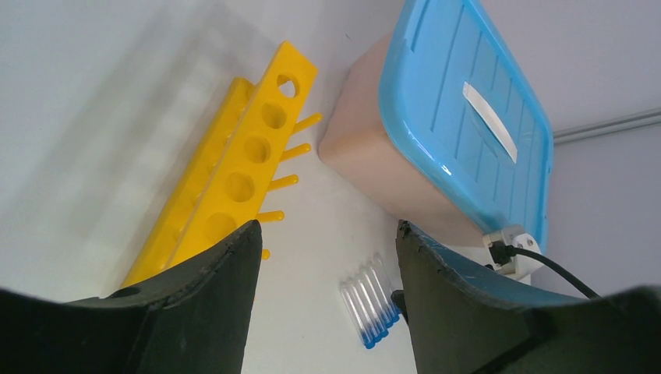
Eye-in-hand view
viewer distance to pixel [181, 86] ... 12.0 inches.
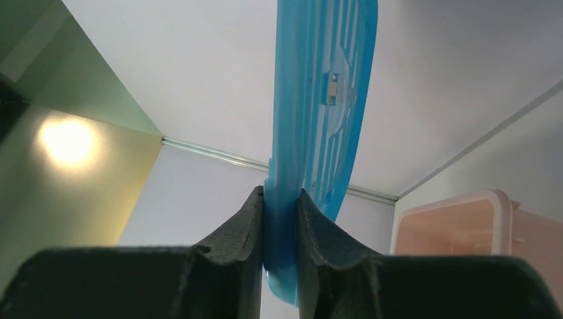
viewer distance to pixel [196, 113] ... 35.0 inches.
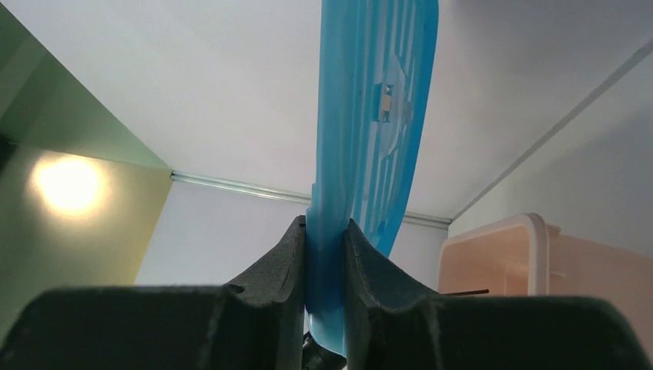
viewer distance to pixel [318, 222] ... 4.7 inches.
